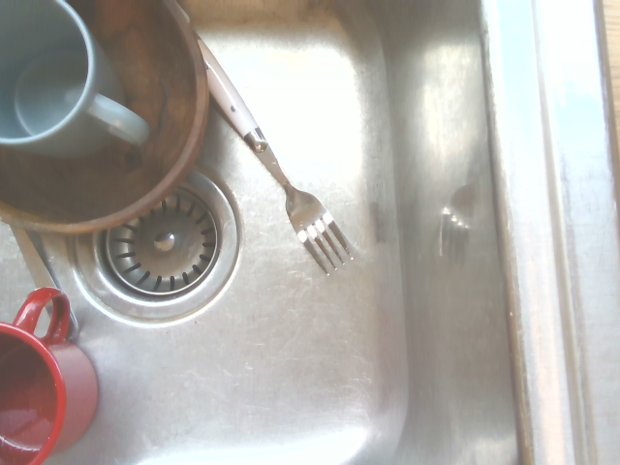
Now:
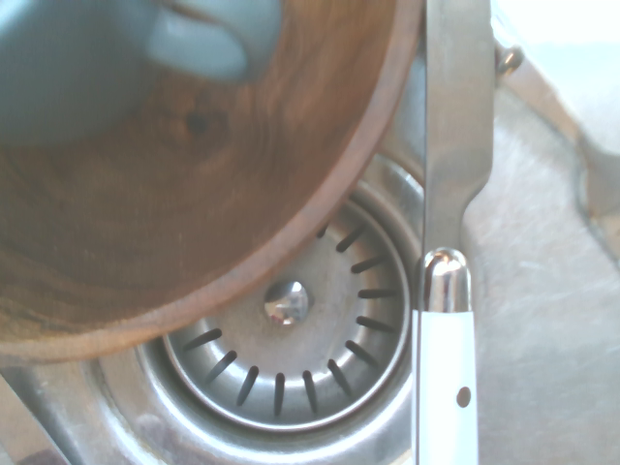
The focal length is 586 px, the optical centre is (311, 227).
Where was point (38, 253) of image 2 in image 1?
[57, 200]
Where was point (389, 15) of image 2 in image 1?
[192, 130]
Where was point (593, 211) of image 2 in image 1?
[292, 214]
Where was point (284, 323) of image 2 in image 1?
[163, 250]
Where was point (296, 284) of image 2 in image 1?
[172, 235]
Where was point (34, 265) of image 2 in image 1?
[55, 205]
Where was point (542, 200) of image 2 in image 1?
[272, 207]
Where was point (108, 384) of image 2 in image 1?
[78, 261]
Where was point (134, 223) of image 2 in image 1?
[97, 194]
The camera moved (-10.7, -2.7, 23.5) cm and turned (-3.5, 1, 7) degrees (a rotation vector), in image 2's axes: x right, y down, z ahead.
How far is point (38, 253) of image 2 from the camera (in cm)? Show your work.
In image 1: (57, 200)
Lens distortion: small
Corrected for the turn = (57, 200) rotated by (3.5, -1, -7) degrees = (40, 196)
Disparity in y = 196 - 253 = -57 px
Pixels from centre = 196 - 227 = -31 px
Depth = (focal length * move down - pixels from centre * move ahead) / disparity = (586 * (-2.7) - (-31) * 23.5) / (-57) = (-1582.2 - (-728.5)) / (-57) = -853.7 / (-57) = 15.0 cm
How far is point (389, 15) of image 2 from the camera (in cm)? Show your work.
In image 1: (192, 130)
Lens distortion: small
Corrected for the turn = (192, 130) rotated by (3.5, -1, -7) degrees = (167, 109)
Disparity in x = 167 - 389 = -222 px
Pixels from centre = 167 - 311 = -144 px
Depth = (focal length * move right - pixels from centre * move ahead) / disparity = (586 * (-10.7) - (-144) * 23.5) / (-222) = (-6270.2 - (-3384)) / (-222) = -2886.2 / (-222) = 13.0 cm
